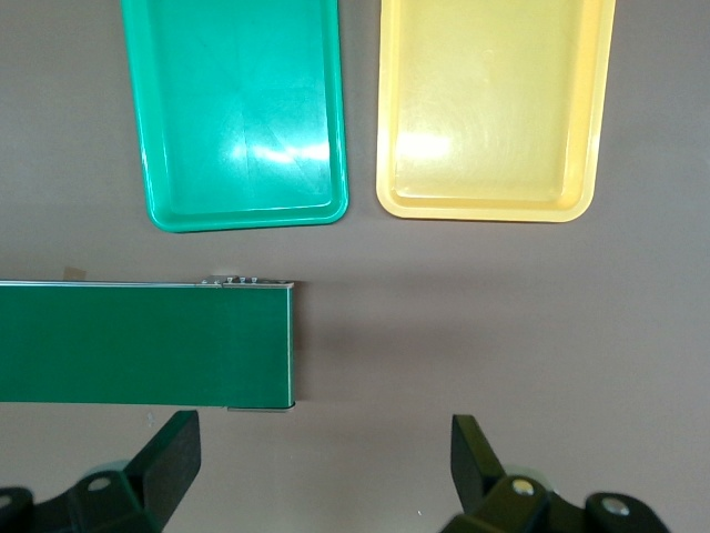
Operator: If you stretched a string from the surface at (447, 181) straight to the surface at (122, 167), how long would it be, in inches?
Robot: 16.5 inches
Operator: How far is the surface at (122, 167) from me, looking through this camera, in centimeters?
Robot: 55.2 centimeters
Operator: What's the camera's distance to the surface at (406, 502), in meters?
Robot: 0.620 meters
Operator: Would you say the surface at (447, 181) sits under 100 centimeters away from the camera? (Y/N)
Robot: Y
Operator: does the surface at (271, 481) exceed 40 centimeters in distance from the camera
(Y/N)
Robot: Y
